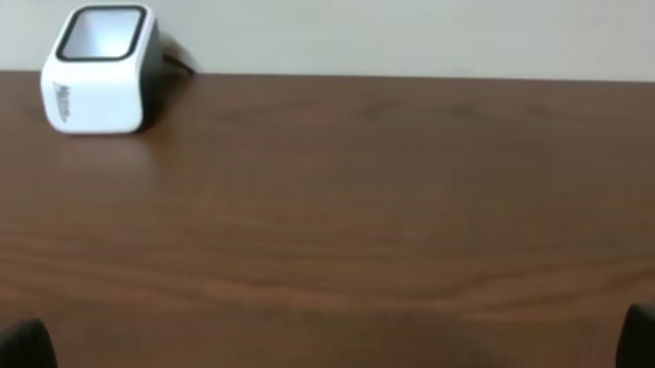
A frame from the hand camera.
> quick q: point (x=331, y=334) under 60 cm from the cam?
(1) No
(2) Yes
2
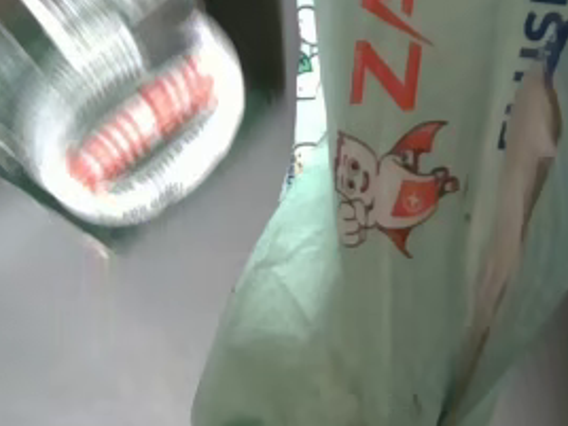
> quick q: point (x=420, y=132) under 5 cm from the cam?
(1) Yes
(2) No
2
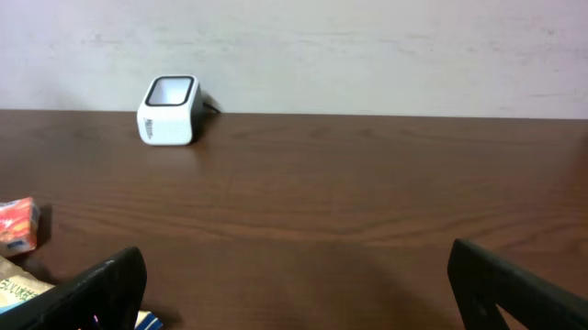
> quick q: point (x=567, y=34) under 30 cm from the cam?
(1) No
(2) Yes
1
